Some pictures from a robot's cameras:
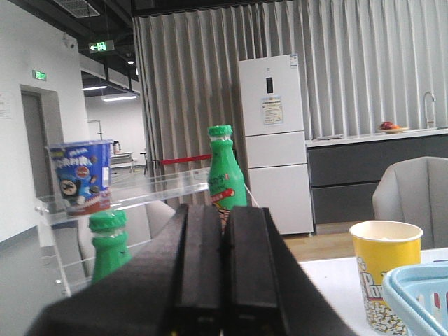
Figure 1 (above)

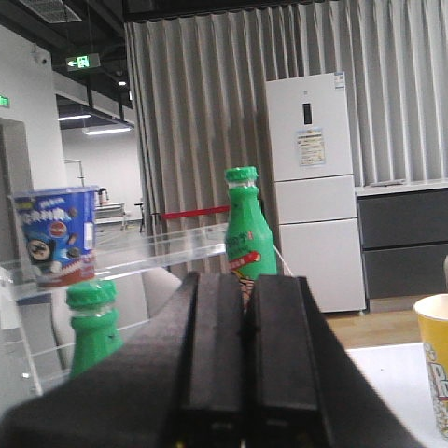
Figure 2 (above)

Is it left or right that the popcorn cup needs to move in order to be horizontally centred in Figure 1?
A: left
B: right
B
